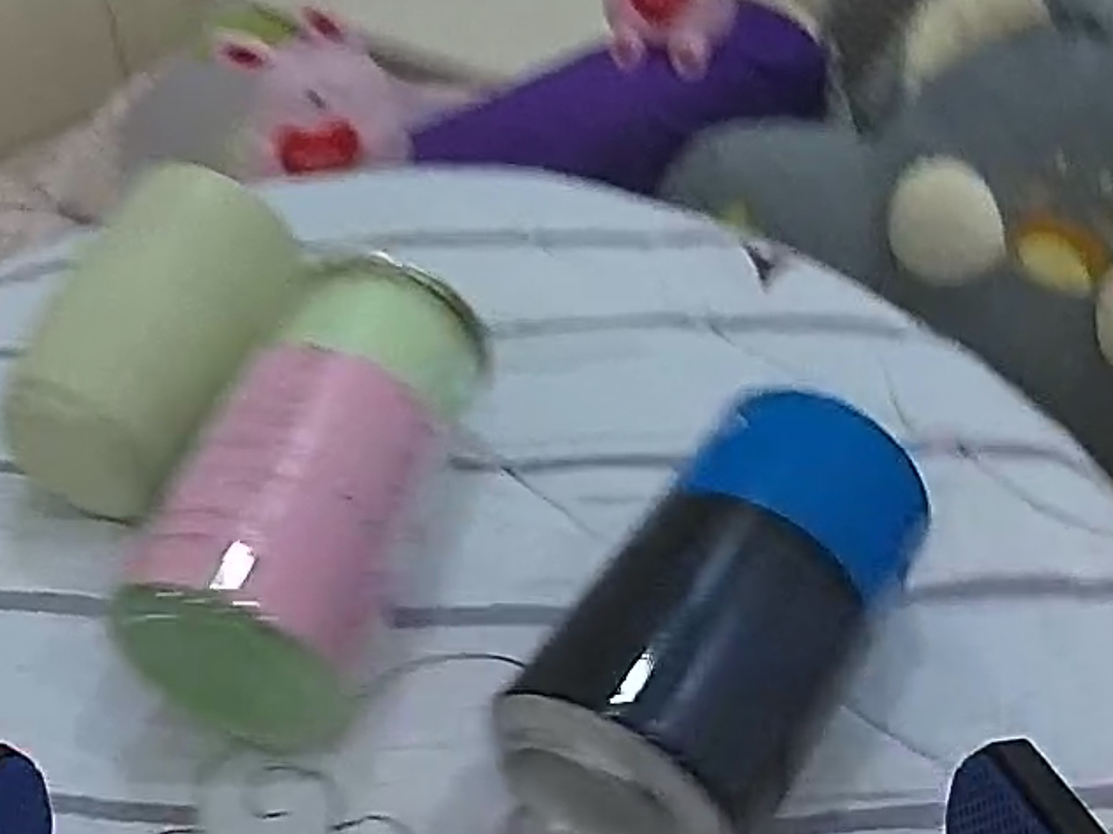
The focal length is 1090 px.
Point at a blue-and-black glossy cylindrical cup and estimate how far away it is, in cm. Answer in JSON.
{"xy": [657, 729], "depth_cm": 20.2}
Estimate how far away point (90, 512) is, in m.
0.339
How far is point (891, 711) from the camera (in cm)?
25.9
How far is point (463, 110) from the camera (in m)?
0.835
